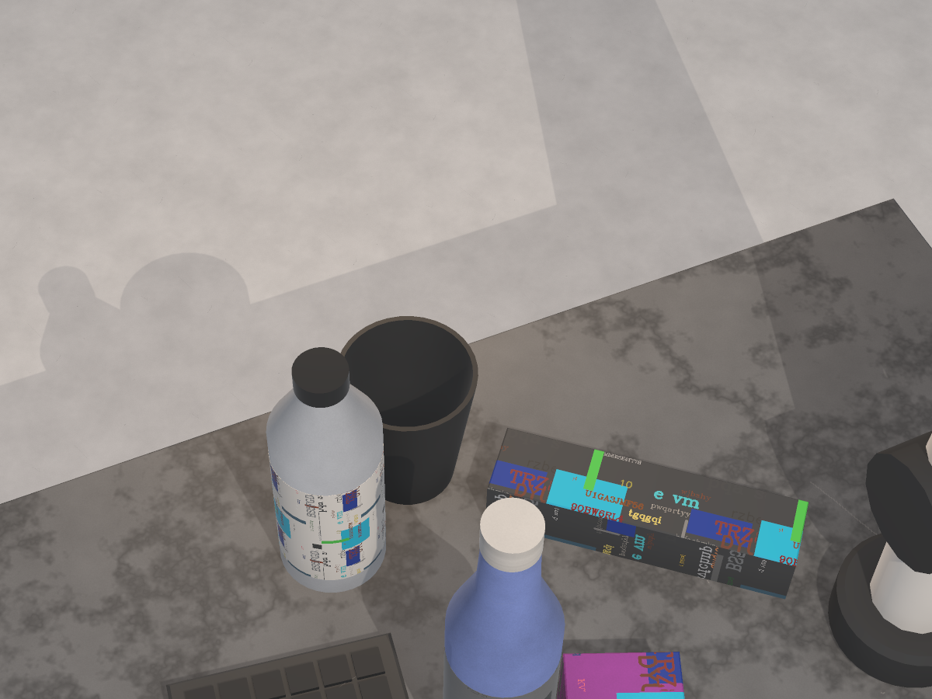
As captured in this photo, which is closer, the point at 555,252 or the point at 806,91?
the point at 555,252

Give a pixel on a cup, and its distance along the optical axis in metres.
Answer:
(415, 393), 1.124 metres

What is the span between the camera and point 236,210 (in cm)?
206.1

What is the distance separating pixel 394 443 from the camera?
3.431 ft

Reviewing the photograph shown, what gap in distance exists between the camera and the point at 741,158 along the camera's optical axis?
212.4 centimetres

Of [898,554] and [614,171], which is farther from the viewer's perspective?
[614,171]

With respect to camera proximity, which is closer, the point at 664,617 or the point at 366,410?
the point at 366,410

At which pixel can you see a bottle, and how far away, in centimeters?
[505, 613], 87.5 centimeters

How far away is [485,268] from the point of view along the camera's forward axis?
79.44 inches

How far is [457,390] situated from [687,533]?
0.160 metres

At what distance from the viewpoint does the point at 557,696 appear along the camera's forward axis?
104.1cm

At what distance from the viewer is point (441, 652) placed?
105.8 centimetres

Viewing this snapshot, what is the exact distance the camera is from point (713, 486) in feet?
3.550

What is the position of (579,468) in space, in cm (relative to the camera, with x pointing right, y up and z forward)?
(6.7, -7.1, 108.8)

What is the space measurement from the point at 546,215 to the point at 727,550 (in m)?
1.044

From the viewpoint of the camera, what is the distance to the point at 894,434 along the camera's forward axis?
45.51 inches

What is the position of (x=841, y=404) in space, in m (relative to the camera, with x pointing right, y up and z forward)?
(0.240, -0.035, 1.169)

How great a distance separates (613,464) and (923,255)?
0.990 ft

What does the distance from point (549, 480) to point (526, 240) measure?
0.981m
